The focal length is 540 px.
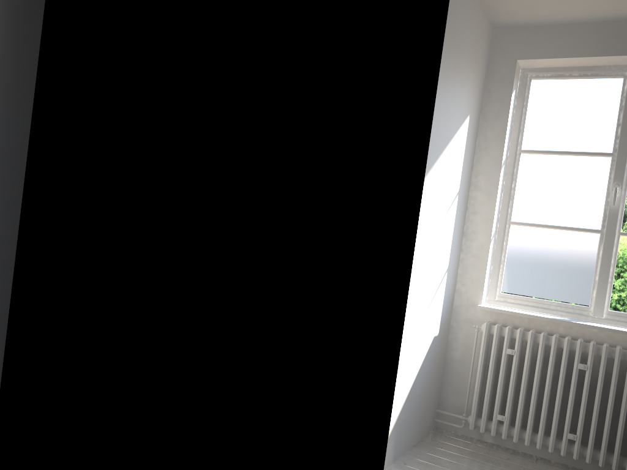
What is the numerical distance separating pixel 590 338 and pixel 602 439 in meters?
0.55

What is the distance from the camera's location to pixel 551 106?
11.3 ft

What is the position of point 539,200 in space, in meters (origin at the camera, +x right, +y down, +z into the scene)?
(1.43, -0.35, 3.45)

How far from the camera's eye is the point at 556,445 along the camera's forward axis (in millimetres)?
3073

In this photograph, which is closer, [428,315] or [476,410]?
[428,315]

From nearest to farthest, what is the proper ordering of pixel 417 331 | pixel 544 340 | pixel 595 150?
pixel 417 331 < pixel 544 340 < pixel 595 150

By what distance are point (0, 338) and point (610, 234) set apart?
10.7 feet

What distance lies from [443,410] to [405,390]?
807mm

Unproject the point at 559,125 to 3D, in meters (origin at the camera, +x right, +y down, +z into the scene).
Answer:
(1.54, -0.82, 3.41)

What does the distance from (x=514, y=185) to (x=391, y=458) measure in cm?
188

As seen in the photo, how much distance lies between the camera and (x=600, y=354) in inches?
118

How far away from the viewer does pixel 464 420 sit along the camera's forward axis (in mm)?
3348

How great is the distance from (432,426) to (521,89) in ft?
7.33

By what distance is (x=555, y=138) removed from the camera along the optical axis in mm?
3415

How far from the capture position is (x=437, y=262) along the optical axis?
305 centimetres

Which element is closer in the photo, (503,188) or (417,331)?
(417,331)

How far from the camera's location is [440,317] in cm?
326

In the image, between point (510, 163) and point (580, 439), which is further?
point (510, 163)

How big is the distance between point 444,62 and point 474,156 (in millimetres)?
919

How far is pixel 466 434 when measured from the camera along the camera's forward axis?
3426mm

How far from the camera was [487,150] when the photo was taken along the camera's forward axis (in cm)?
343

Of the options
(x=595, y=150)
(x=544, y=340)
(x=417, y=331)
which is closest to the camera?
(x=417, y=331)

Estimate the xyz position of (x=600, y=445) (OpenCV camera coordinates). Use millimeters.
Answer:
(1623, 1070, 3069)
